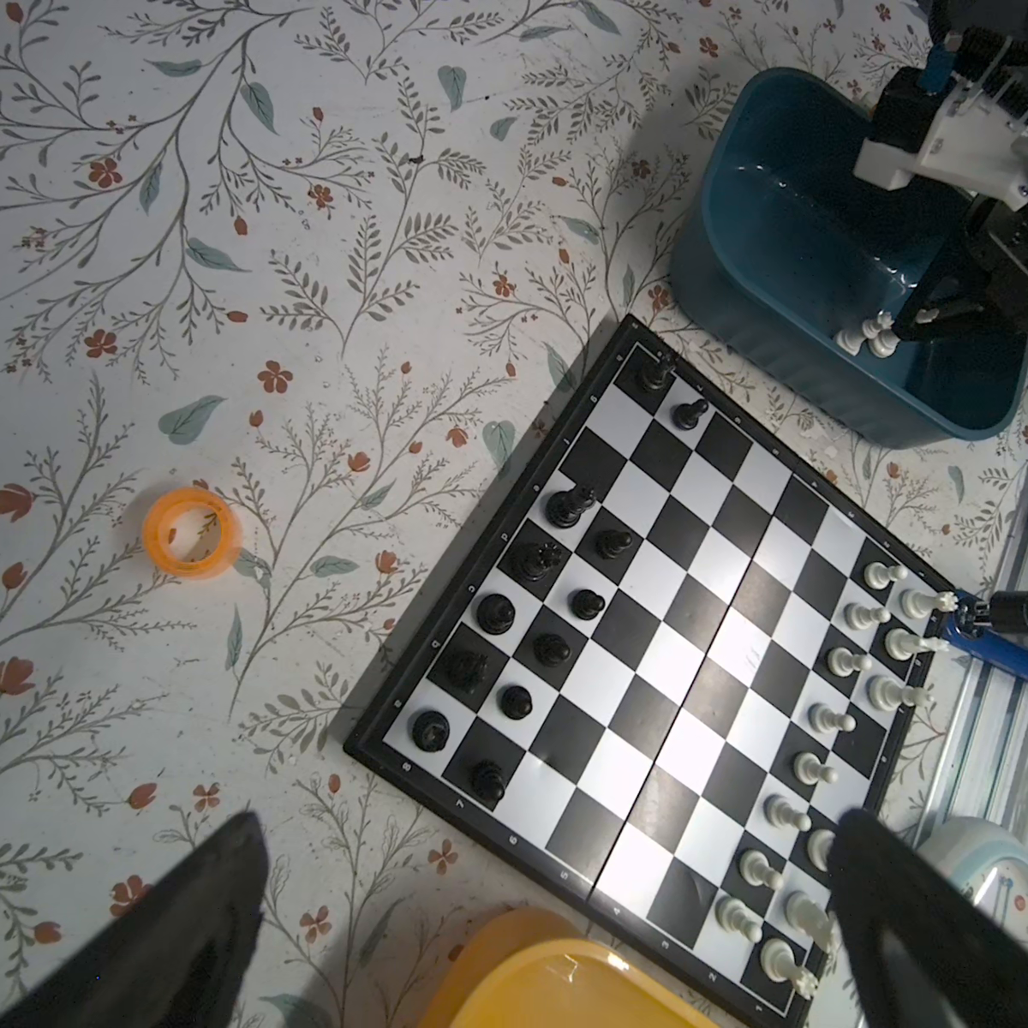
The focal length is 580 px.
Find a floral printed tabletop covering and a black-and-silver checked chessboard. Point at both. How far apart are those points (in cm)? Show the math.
Floral printed tabletop covering: at (127, 248), depth ≈ 30.1 cm
Black-and-silver checked chessboard: at (663, 733), depth ≈ 31.7 cm
Difference in the image plane ≈ 37.2 cm
Depth difference = 31.7 - 30.1 = 1.6 cm
Total distance = √(difference in the image plane² + depth difference²) = √(37.2² + 1.6²) = 37.2 cm
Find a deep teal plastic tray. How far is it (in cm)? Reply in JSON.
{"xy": [806, 251], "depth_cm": 42.6}
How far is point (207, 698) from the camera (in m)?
0.275
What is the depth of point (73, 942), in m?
0.246
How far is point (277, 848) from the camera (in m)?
0.272
